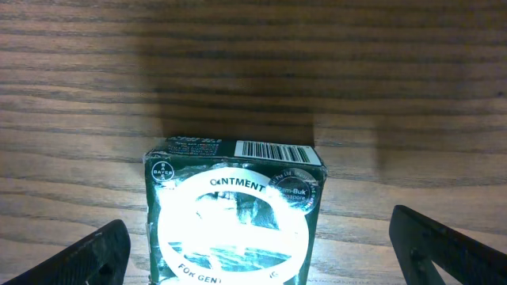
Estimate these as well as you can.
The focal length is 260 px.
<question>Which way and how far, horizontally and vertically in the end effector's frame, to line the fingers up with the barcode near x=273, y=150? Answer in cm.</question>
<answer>0.9 centimetres to the right / 2.7 centimetres up</answer>
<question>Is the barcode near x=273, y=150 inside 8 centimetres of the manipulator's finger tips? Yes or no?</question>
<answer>Yes</answer>
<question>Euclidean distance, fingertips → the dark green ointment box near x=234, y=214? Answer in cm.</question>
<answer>1.5 centimetres</answer>
